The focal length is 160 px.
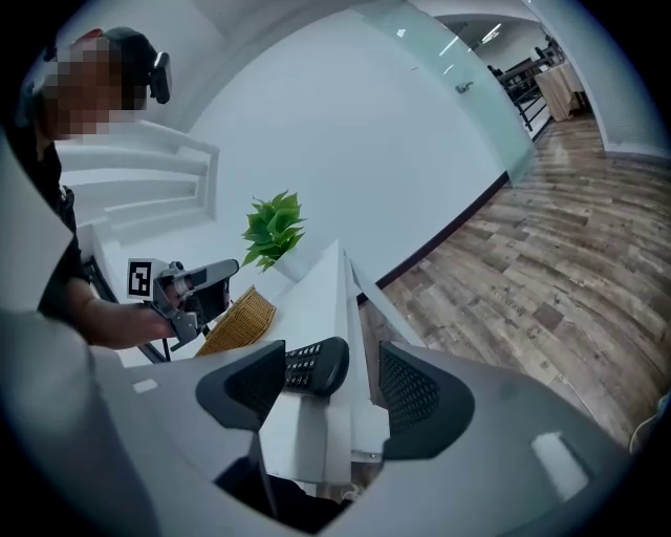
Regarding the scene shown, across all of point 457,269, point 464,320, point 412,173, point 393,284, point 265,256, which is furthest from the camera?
point 393,284

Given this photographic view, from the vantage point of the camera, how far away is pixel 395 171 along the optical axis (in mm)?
1101

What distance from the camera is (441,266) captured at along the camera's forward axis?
1.122 metres

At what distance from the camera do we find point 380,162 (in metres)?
1.081

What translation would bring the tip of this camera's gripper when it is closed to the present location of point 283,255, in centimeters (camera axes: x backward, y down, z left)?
(-36.7, -8.7, 14.7)

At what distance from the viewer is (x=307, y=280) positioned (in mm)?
432

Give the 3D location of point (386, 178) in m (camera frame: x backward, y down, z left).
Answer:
(-1.128, -0.696, -0.418)

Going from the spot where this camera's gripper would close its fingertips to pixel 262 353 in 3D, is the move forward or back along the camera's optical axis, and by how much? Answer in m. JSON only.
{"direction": "back", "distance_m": 0.040}

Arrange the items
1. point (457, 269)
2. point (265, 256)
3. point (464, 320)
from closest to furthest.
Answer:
point (265, 256) → point (464, 320) → point (457, 269)

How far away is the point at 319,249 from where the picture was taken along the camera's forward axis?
135.6 cm

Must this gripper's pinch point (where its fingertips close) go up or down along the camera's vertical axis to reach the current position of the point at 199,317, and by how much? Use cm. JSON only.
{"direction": "down", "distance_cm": 3.5}

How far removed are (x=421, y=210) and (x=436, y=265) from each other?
0.486m

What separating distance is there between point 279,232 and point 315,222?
863 millimetres

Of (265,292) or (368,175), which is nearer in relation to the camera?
(368,175)

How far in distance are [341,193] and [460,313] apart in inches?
45.91

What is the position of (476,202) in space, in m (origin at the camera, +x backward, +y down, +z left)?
(-1.146, -0.607, -1.364)

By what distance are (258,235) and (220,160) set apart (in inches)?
52.99

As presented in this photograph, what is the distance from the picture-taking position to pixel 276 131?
100.4 centimetres

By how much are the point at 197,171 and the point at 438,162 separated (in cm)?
211.9

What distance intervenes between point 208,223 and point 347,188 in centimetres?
127.8

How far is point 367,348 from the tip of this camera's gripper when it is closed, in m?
1.131

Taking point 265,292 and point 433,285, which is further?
point 265,292

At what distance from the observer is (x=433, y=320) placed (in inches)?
34.14

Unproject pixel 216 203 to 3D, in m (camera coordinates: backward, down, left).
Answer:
(-1.232, -0.588, 1.100)

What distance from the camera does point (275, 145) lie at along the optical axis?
104.8 centimetres

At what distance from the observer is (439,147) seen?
3.271ft
